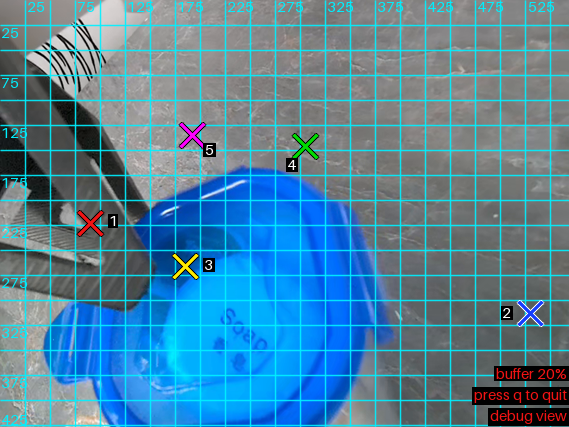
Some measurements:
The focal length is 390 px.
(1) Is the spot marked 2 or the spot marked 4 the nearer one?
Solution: The spot marked 2
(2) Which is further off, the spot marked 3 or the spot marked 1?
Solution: The spot marked 3
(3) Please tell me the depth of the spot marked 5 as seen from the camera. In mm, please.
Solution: Roughly 378 mm
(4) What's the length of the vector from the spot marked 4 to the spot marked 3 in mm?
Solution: Roughly 214 mm
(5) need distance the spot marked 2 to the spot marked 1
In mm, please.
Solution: Roughly 213 mm
